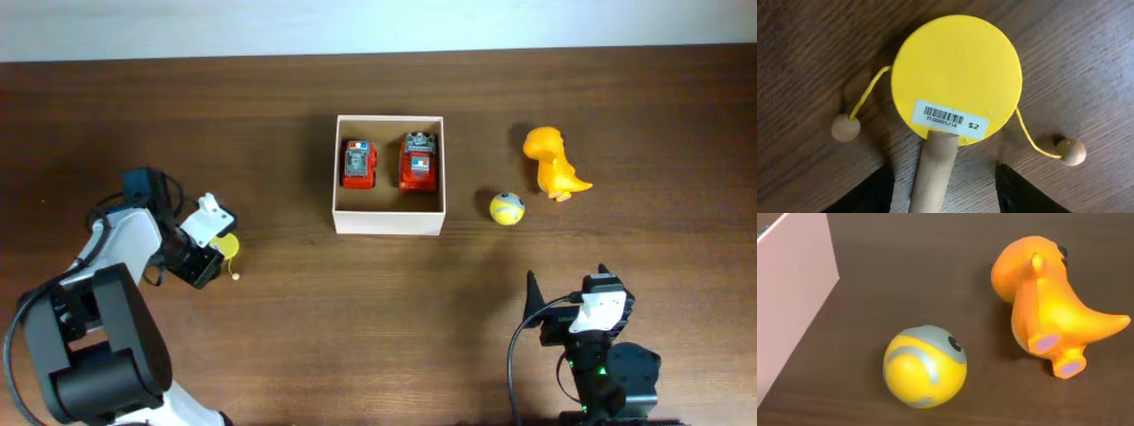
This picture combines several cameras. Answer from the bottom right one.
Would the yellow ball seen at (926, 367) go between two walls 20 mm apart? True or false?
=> false
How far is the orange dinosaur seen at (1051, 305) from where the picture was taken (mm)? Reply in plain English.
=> I'd estimate 296 mm.
